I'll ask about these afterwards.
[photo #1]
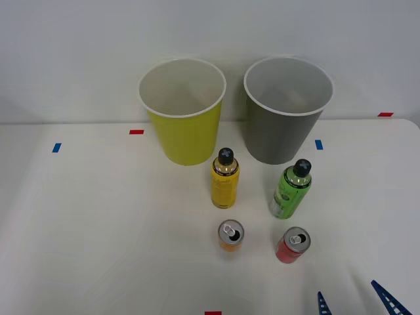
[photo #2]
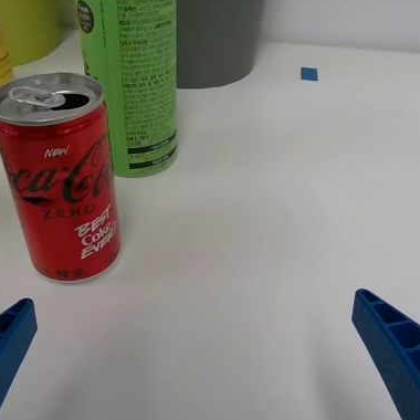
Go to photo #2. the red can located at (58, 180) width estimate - 50 mm
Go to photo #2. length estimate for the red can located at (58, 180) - 111 mm
